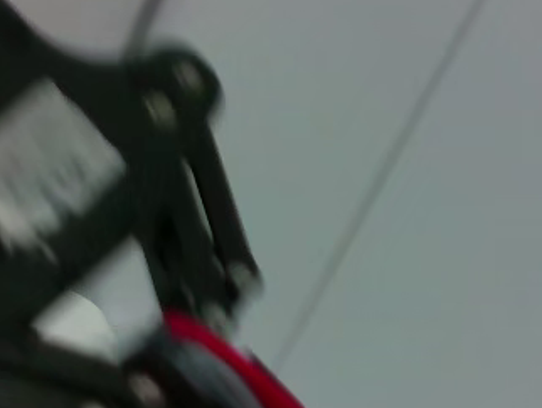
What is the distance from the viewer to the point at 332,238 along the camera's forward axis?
24.33 inches

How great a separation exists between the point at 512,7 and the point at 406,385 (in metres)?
0.206

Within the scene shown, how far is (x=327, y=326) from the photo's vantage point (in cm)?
60.2

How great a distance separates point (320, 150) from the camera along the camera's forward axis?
0.648 m

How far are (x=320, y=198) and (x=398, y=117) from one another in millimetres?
74

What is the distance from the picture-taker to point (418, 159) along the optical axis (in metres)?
0.575

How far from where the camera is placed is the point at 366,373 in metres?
0.565

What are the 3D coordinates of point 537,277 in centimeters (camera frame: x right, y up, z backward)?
(12.6, -3.5, -48.5)

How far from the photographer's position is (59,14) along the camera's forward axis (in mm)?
834

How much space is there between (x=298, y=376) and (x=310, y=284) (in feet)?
0.191

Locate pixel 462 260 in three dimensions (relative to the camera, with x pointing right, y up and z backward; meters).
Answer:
(0.099, -0.029, -0.529)

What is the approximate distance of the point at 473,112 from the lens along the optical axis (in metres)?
0.551

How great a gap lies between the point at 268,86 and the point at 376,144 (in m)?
0.121

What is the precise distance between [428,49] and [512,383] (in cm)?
20.7

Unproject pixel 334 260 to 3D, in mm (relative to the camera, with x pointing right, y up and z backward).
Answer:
(38, -34, -615)

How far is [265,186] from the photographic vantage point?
26.94 inches

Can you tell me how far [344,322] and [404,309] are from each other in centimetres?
4.9

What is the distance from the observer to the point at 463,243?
532 mm
